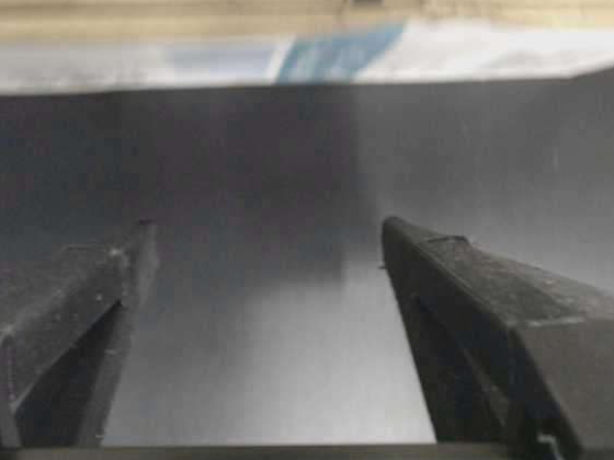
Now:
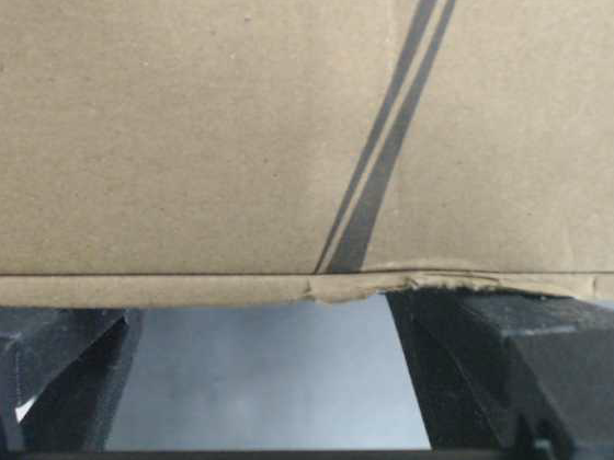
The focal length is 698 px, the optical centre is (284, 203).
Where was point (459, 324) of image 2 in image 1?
on the gripper
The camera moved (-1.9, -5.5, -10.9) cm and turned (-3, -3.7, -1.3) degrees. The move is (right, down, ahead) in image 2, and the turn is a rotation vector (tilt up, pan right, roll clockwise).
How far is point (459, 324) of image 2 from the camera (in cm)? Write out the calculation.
In image 1: it moves with the camera, so can't triangulate
Estimated depth ≈ 10.4 cm
